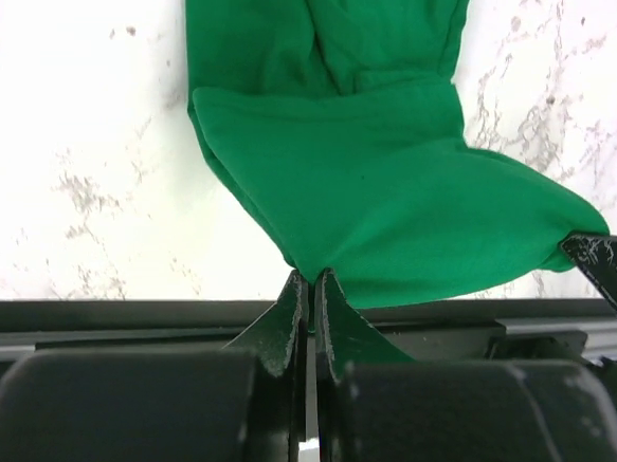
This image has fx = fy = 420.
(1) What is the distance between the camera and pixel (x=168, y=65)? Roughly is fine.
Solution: 27 cm.
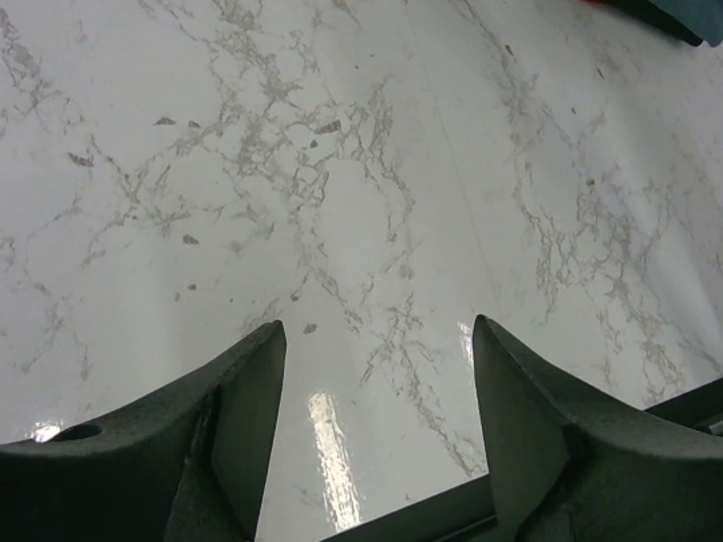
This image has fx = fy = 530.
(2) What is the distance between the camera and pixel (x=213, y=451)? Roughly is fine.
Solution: 9 cm.
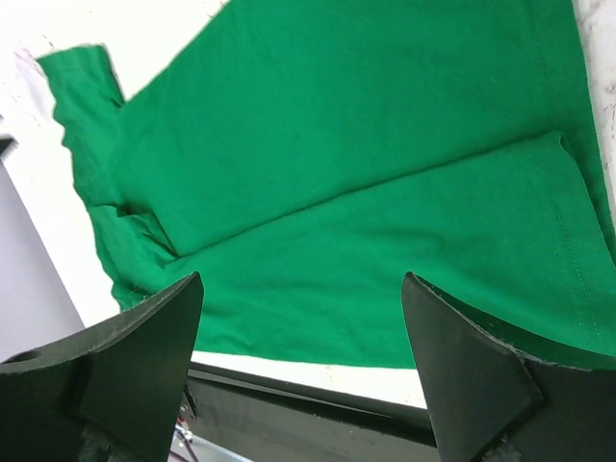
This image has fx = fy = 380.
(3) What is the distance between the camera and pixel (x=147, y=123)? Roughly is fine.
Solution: 37 cm.
